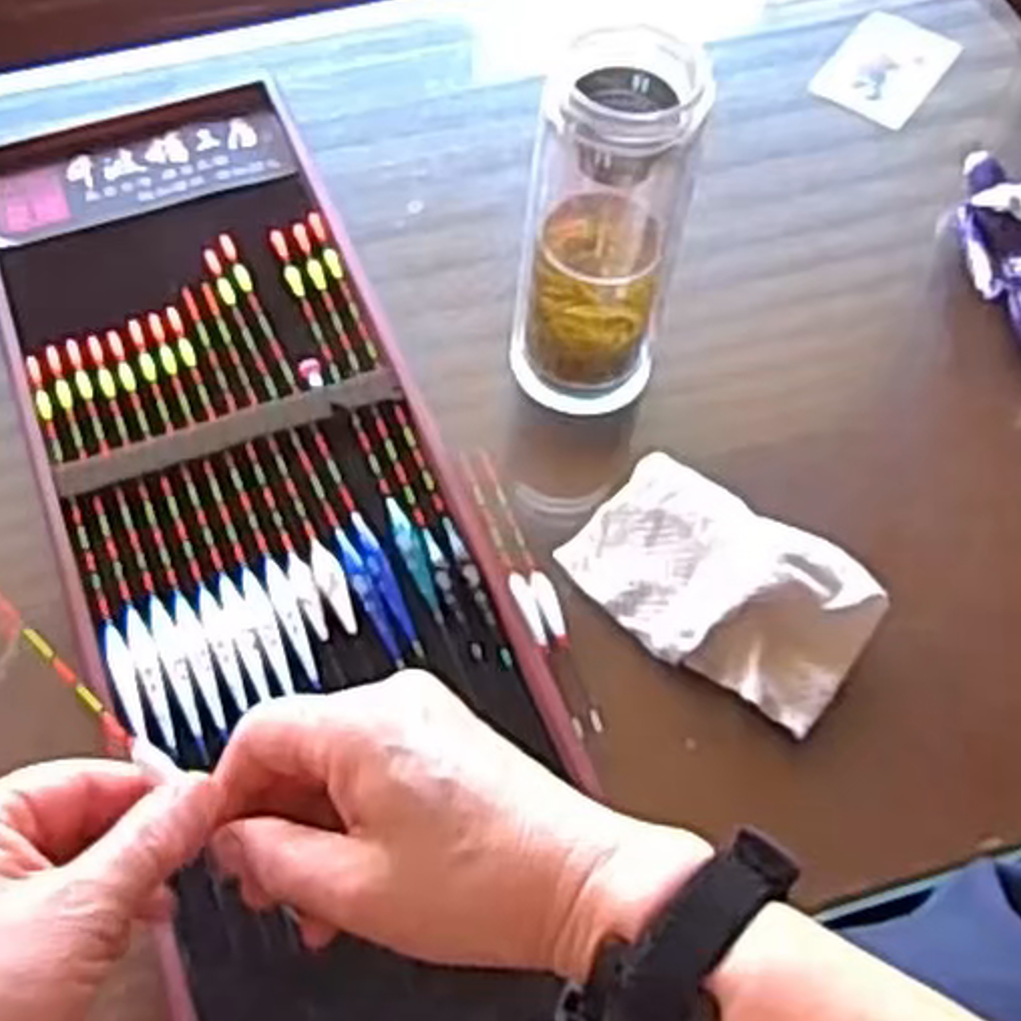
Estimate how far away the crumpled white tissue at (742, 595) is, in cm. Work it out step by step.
Edge pixels: (591, 516), (855, 667)
Real size ≈ 13.4 cm
Size in the image = √((855 − 591)² + (667 − 516)²) = 304 px
Focal length ≈ 1430 px
Depth = focal length × real size / size in the image = 1430 × 13.4 / 304 = 63.0 cm
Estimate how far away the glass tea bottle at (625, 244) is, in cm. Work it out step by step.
Edge pixels: (647, 26), (557, 414)
Real size ≈ 18.1 cm
Size in the image = √((647 − 557)² + (414 − 26)²) = 398 px
Depth = focal length × real size / size in the image = 1430 × 18.1 / 398 = 65.0 cm
